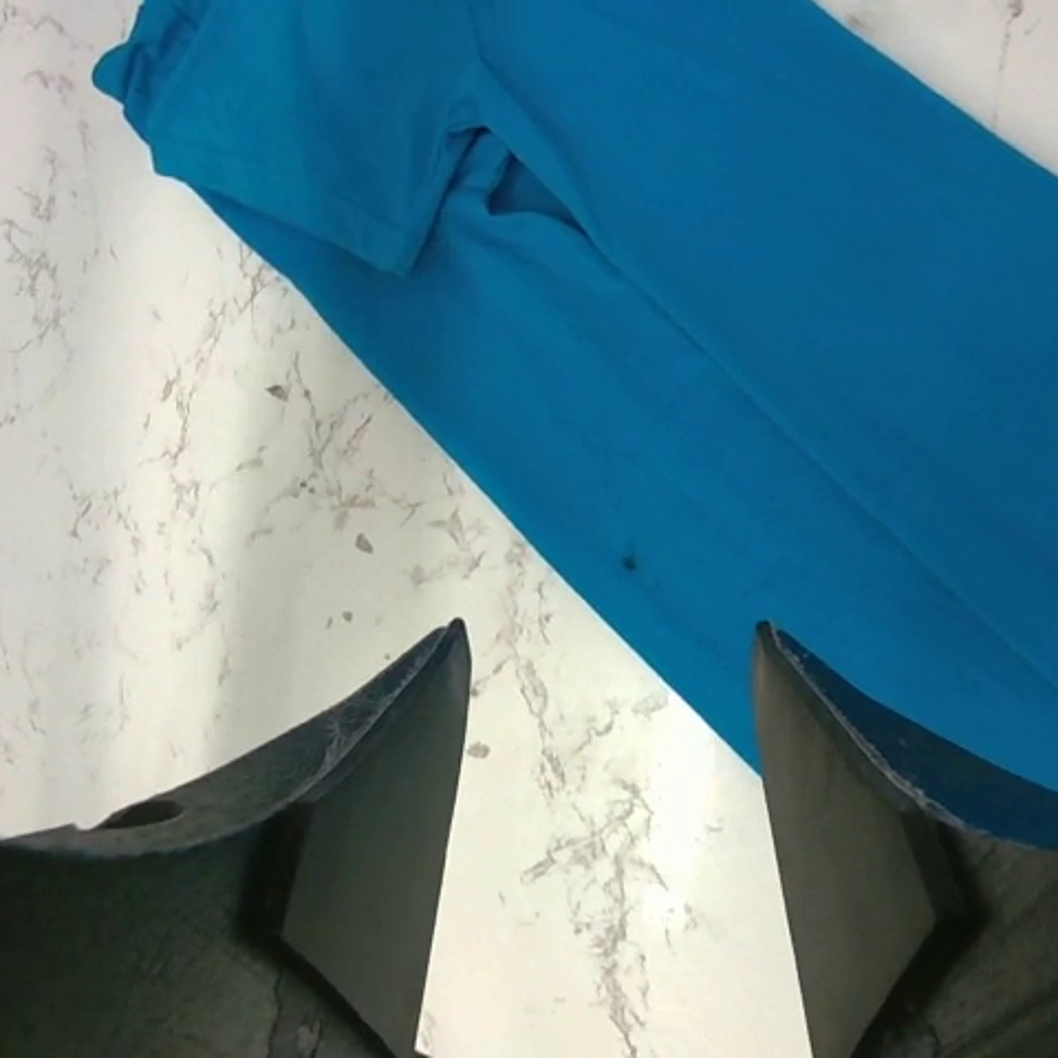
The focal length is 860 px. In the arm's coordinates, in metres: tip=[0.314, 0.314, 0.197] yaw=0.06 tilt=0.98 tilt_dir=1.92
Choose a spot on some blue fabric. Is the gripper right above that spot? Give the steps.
Blue fabric: pixel (785, 353)
Spot straight below the gripper: (797, 613)
Gap right in the picture: about -0.001 m
Gap up in the picture: about 0.093 m
Picture right, in the arm's axes = (cos(yaw), sin(yaw)) = (cos(0.06), sin(0.06)) = (0.998, 0.060)
Picture up, in the arm's axes = (-sin(yaw), cos(yaw)) = (-0.060, 0.998)
Move = gap right * picture right + gap up * picture up = -0.001 * (0.998, 0.060) + 0.093 * (-0.060, 0.998) = (-0.007, 0.093) m
New position = tip + move = (0.314, 0.314) + (-0.007, 0.093) = (0.307, 0.407) m
Distance to move = sqrt((-0.007)^2 + 0.093^2) = 0.093 m
Lined up (within 0.02 m)? 0.093 >= 0.02, so no
